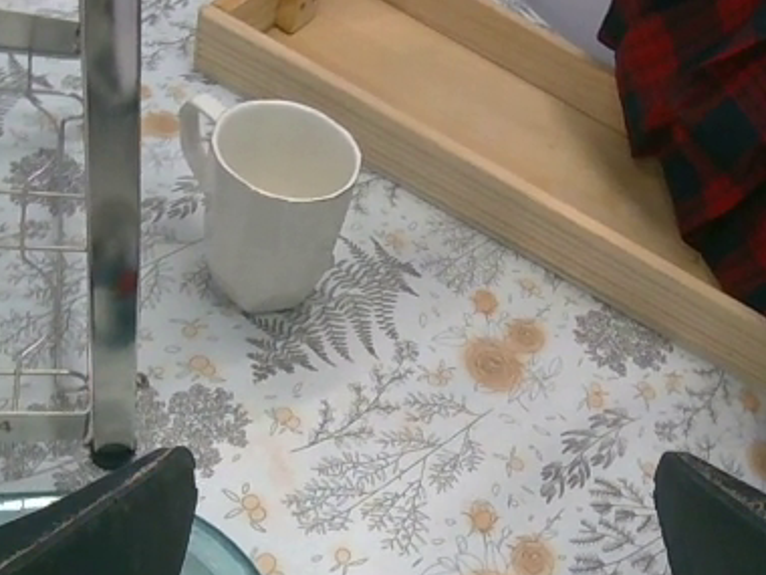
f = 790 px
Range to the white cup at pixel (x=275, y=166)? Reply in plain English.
Its depth is about 46.8 cm.
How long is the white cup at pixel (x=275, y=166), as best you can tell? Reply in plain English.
Maybe 12.5 cm.
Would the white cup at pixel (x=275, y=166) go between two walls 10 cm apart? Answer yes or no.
yes
